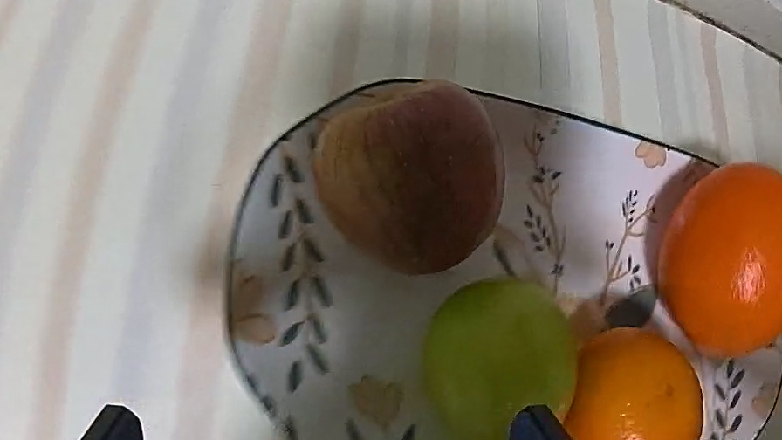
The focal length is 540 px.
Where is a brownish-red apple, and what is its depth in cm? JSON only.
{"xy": [408, 177], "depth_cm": 15.4}
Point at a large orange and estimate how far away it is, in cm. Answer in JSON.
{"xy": [739, 256], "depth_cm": 15.8}
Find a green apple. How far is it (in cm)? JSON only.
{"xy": [495, 360], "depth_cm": 15.7}
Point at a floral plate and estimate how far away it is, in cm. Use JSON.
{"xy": [294, 264], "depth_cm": 20.0}
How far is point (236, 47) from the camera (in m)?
0.226
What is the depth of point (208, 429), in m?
0.201
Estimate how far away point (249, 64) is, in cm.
22.5
